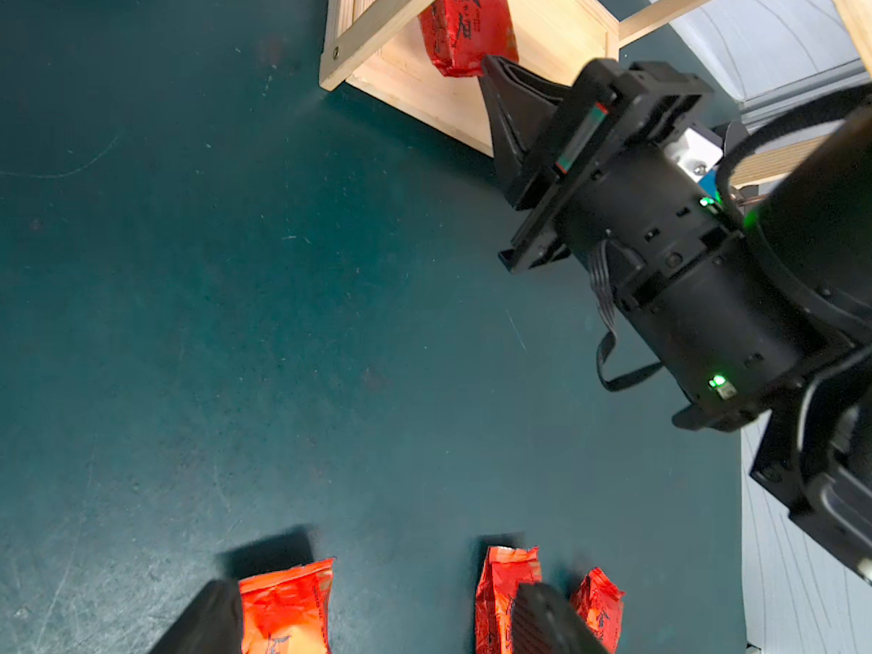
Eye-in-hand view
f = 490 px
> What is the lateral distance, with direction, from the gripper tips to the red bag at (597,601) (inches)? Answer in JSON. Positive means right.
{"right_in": 7.0}
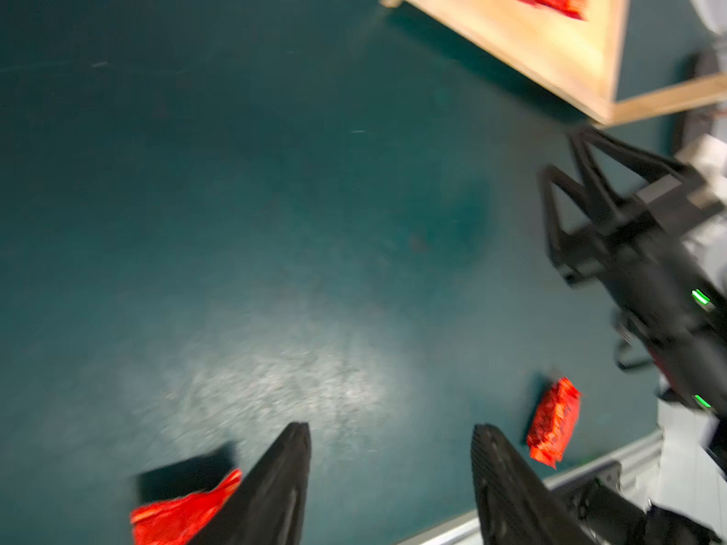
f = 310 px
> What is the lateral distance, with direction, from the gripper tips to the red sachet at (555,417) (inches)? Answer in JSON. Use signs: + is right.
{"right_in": 7.5}
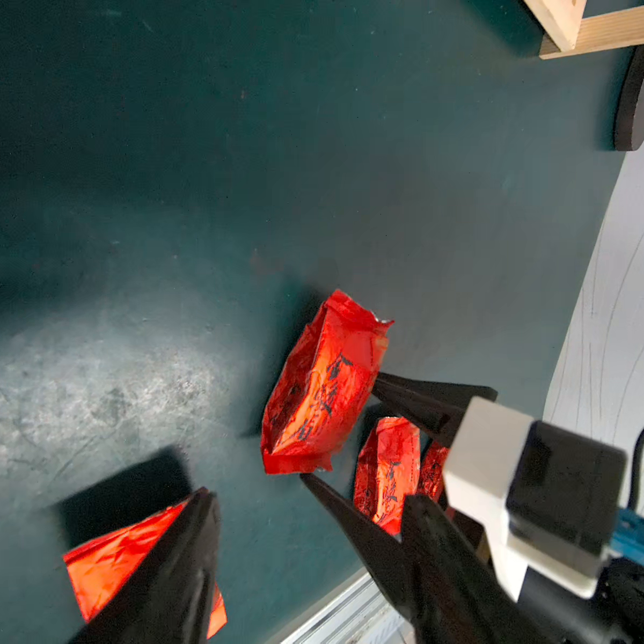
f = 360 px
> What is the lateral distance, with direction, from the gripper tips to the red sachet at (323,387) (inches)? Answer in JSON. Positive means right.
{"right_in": 0.2}
